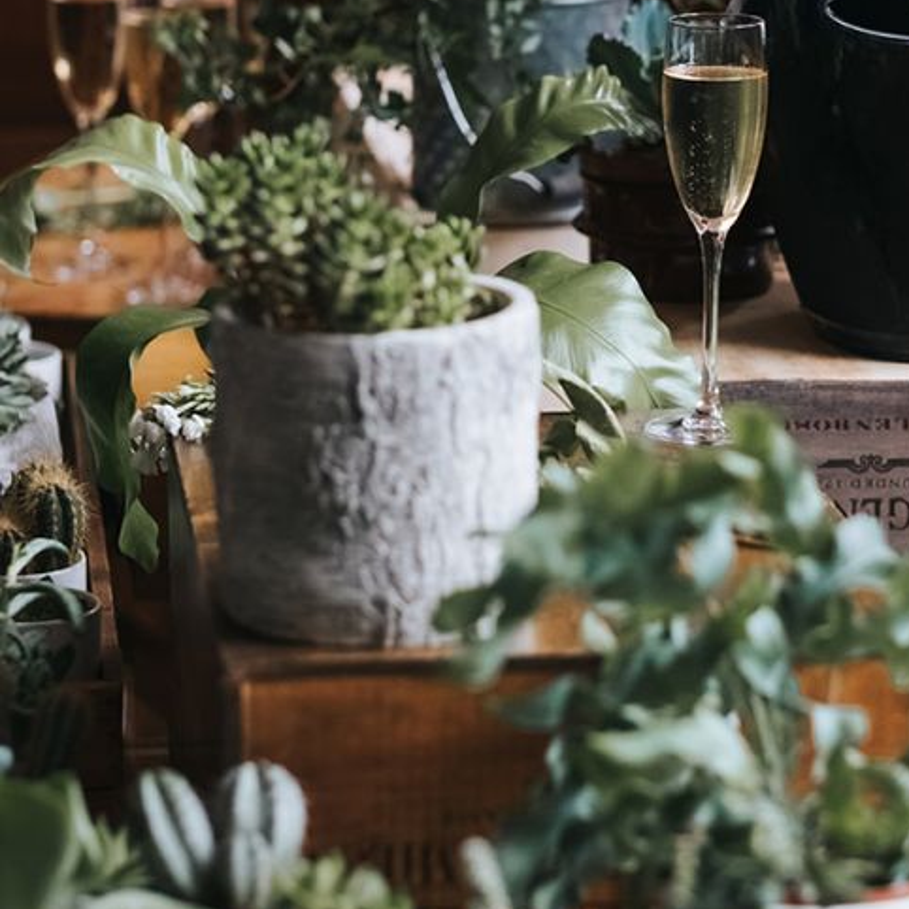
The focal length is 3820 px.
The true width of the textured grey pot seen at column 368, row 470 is 16 cm.
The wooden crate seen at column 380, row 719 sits 166 cm from the camera.
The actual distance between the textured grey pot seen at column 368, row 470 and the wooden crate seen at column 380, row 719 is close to 11 cm.
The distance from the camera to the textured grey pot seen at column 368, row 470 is 163 cm.
